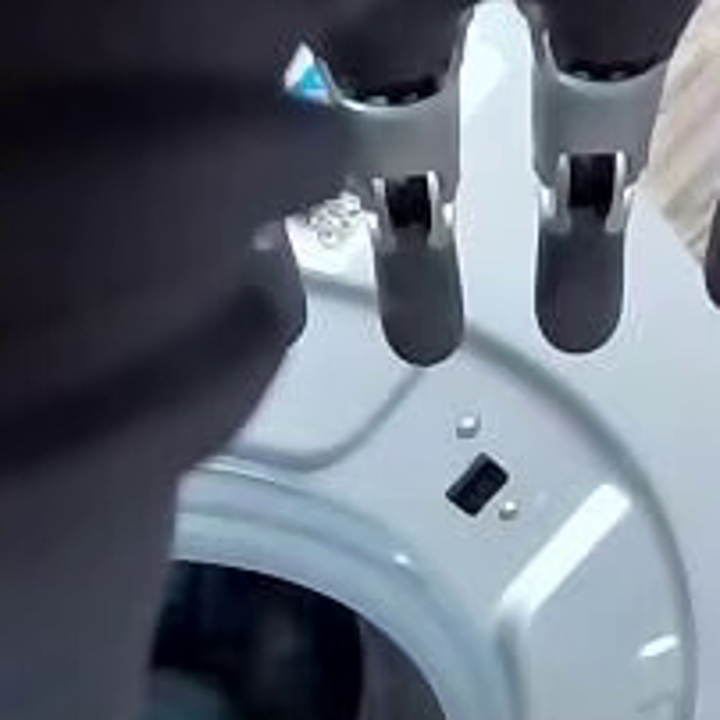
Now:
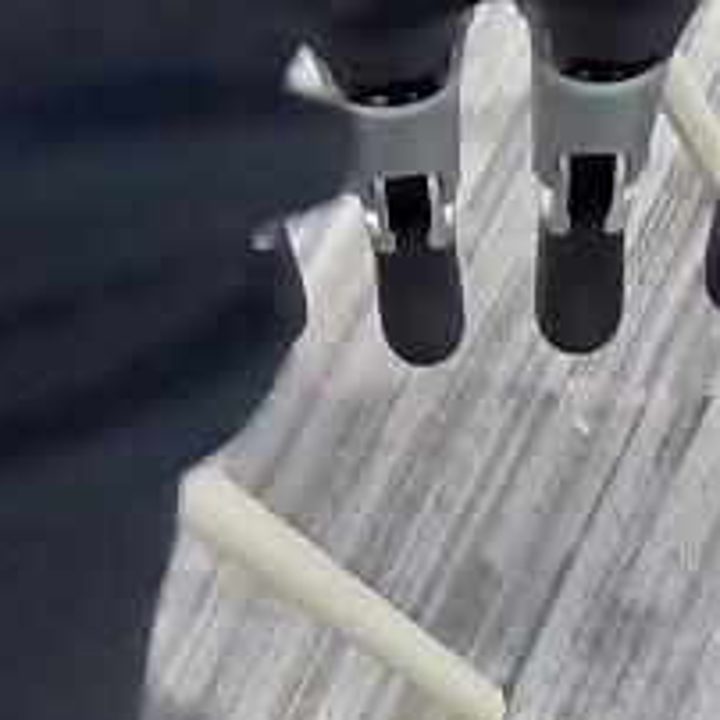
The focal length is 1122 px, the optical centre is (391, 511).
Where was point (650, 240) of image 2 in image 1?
out of view
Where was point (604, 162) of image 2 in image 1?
on the gripper
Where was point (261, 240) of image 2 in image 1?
on the gripper
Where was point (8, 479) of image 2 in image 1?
on the gripper
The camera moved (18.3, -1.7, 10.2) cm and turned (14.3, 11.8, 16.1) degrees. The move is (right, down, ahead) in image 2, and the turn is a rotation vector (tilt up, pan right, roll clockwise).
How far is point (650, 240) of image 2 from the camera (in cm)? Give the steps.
Same point in image 1: out of view, so can't triangulate
Depth by eye ≈ 65.8 cm
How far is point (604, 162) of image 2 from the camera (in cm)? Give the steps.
Same point in image 1: it moves with the camera, so can't triangulate
Depth by eye ≈ 15.6 cm
